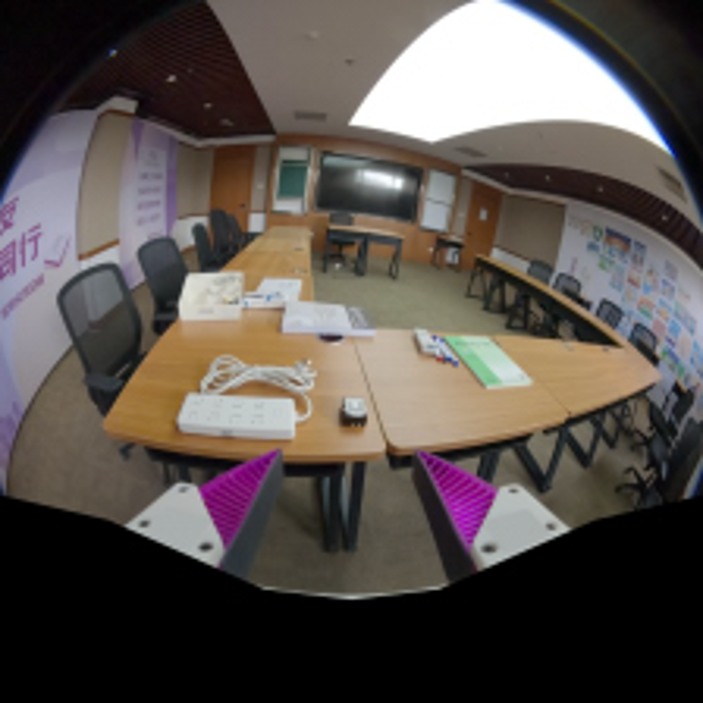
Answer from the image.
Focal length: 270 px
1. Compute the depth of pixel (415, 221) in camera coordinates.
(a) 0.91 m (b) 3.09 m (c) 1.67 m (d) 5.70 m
(d) 5.70 m
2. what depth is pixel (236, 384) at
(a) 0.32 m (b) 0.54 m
(b) 0.54 m
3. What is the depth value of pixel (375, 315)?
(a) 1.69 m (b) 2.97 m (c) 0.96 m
(b) 2.97 m
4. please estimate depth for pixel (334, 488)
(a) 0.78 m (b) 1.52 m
(a) 0.78 m
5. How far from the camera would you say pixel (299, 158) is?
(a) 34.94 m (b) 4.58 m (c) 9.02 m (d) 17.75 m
(b) 4.58 m
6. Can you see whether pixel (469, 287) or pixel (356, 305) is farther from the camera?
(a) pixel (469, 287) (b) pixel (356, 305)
(a) pixel (469, 287)
